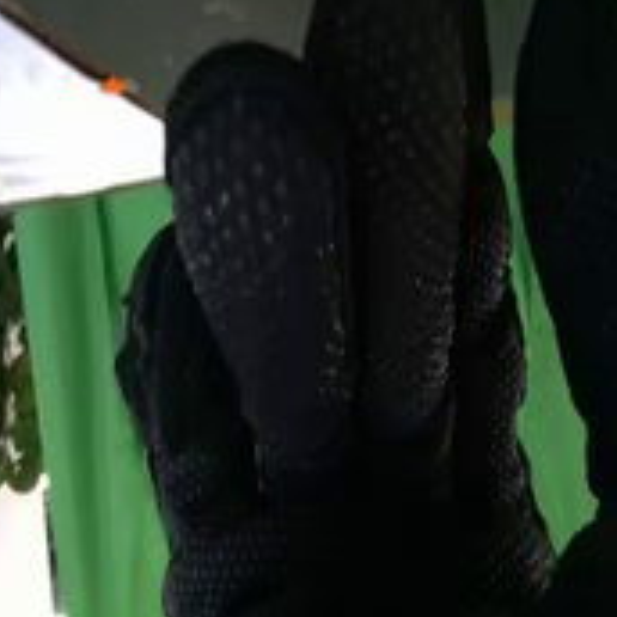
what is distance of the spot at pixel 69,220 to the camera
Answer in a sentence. The z-distance from the camera to the spot at pixel 69,220 is 135.8 centimetres.
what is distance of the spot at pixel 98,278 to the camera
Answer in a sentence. The z-distance from the camera to the spot at pixel 98,278 is 135.5 centimetres.
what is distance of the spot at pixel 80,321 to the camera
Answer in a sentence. The z-distance from the camera to the spot at pixel 80,321 is 138.7 centimetres.
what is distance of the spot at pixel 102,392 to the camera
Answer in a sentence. The z-distance from the camera to the spot at pixel 102,392 is 138.2 centimetres.
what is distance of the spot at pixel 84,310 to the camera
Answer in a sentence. The z-distance from the camera to the spot at pixel 84,310 is 138.8 centimetres.
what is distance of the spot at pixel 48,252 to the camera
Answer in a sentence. The z-distance from the camera to the spot at pixel 48,252 is 133.8 centimetres.
